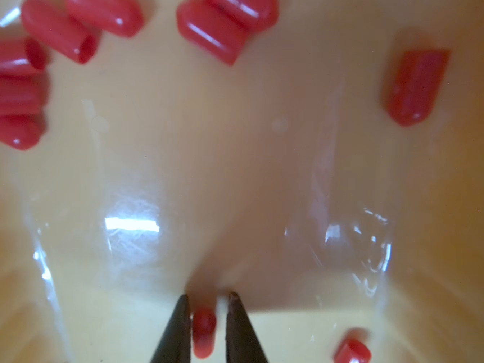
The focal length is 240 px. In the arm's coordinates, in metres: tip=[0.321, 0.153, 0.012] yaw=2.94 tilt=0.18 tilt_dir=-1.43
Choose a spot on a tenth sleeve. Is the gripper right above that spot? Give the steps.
Tenth sleeve: at (203, 327)
Where the gripper would land: (208, 305)
Error right in the picture ≈ -0.003 m
Error up in the picture ≈ -0.008 m
Picture right, in the arm's axes = (cos(yaw), sin(yaw)) = (cos(2.94), sin(2.94)) = (-0.980, 0.200)
Picture up, in the arm's axes = (-sin(yaw), cos(yaw)) = (-0.200, -0.980)
Move = error right * picture right + error up * picture up = -0.003 * (-0.980, 0.200) + (-0.008) * (-0.200, -0.980) = (0.005, 0.007) m
Goal = tip + move = (0.321, 0.153) + (0.005, 0.007) = (0.326, 0.160) m
Distance to move = sqrt(0.005^2 + 0.007^2) = 0.009 m
Lined up (within 0.02 m)? 0.009 < 0.02, so yes
